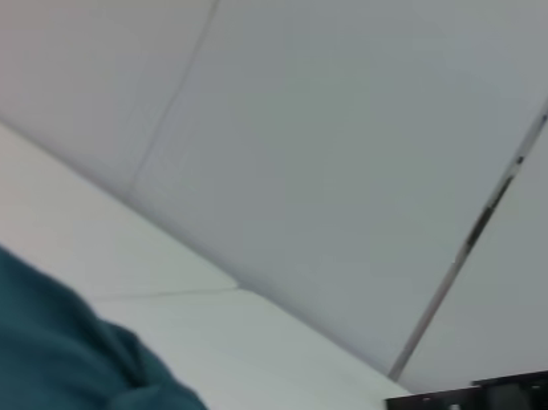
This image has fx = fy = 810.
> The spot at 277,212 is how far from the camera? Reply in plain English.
From the lens, the spot at 277,212 is about 0.886 meters away.
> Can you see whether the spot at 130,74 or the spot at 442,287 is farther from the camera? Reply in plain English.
Of the spot at 130,74 and the spot at 442,287, the one farther from the camera is the spot at 130,74.
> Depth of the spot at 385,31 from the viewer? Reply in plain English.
Seen from the camera, the spot at 385,31 lies at a depth of 0.840 meters.
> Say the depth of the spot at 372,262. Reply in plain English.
The distance from the camera to the spot at 372,262 is 0.842 meters.
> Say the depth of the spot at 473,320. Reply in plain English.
In camera coordinates, the spot at 473,320 has a depth of 0.800 meters.
